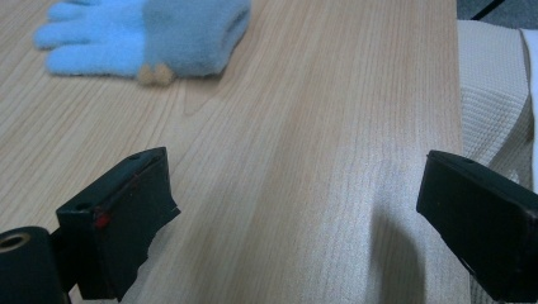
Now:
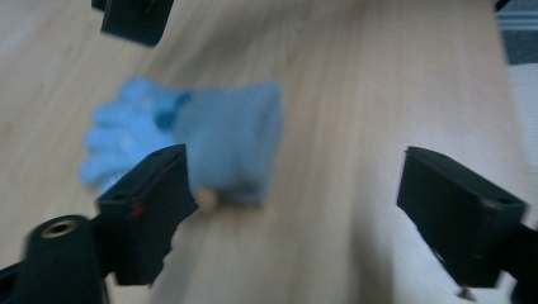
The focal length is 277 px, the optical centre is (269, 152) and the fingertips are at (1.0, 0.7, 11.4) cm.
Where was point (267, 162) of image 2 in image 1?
[228, 55]
